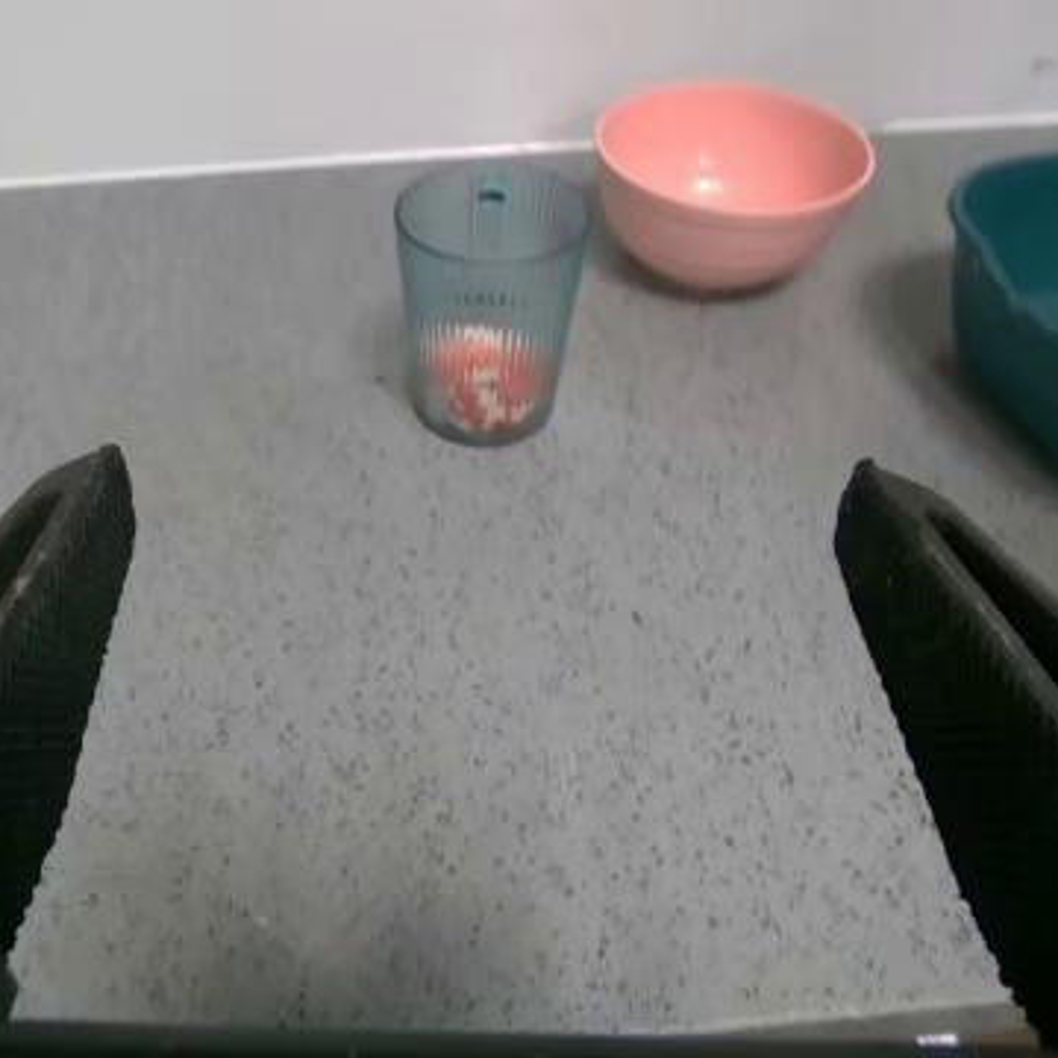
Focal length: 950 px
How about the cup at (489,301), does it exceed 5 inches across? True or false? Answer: false
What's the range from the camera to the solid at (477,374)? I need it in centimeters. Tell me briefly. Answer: The distance between the lens and the solid at (477,374) is 43.3 centimeters.
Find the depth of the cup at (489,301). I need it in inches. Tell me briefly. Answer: The camera sees the cup at (489,301) at a depth of 15.9 inches.
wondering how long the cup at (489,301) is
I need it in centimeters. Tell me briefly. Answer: The object referred to as the cup at (489,301) is roughly 13.0 centimeters long.
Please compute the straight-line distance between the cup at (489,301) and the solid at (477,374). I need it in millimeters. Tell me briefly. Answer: Measured in 3D, the distance from the cup at (489,301) to the solid at (477,374) is 40 millimeters.
